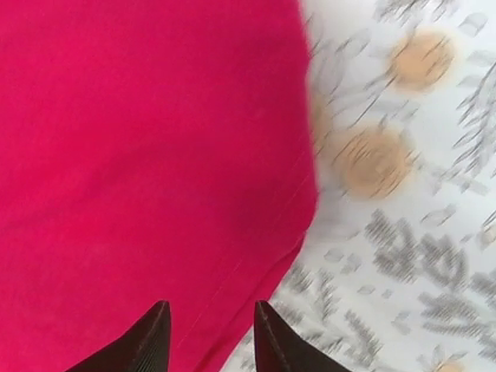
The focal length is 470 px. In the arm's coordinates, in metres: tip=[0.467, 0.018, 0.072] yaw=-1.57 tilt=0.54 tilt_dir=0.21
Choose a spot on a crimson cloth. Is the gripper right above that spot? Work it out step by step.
Crimson cloth: at (74, 148)
Spot straight below the gripper: (229, 250)
Gap right in the picture ≈ -0.066 m
Gap up in the picture ≈ 0.043 m
Picture right, in the arm's axes = (cos(yaw), sin(yaw)) = (cos(-1.57), sin(-1.57)) = (0.001, -1.000)
Picture up, in the arm's axes = (-sin(yaw), cos(yaw)) = (1.000, 0.001)
Move = gap right · picture right + gap up · picture up = -0.066 · (0.001, -1.000) + 0.043 · (1.000, 0.001) = (0.043, 0.066) m
Target = tip + move = (0.467, 0.018) + (0.043, 0.066) = (0.510, 0.084) m
Length of the move = √(0.043² + 0.066²) = 0.079 m
Lined up (within 0.02 m)? 0.079 ≥ 0.02, so no
